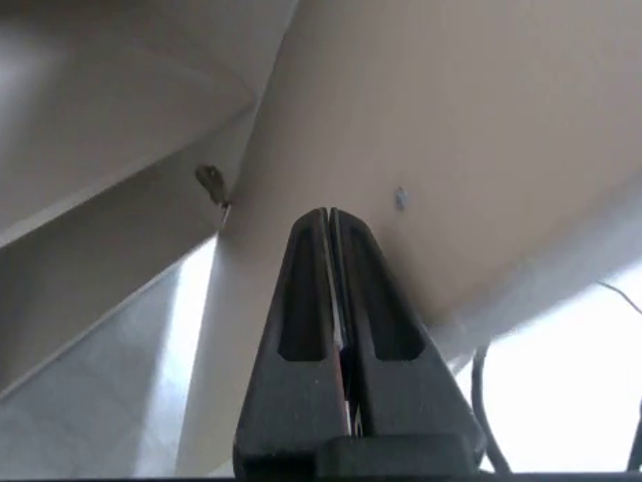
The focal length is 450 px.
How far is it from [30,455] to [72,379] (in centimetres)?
11.0

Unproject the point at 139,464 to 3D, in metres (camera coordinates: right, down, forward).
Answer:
(-0.262, 0.323, 0.624)

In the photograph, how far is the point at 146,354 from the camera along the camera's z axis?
2.329ft

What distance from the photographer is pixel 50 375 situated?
64.0cm

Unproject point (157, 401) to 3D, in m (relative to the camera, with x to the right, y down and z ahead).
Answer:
(-0.255, 0.250, 0.679)

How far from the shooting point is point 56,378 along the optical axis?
0.640 meters

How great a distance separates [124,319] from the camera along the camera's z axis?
0.732m

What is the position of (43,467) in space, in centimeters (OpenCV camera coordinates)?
(-37.6, 30.6, 57.6)

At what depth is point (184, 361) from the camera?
0.732m

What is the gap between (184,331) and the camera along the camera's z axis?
75.6cm

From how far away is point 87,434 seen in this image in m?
0.617

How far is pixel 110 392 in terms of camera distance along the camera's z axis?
65.8 centimetres

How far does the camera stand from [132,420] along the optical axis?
650 millimetres
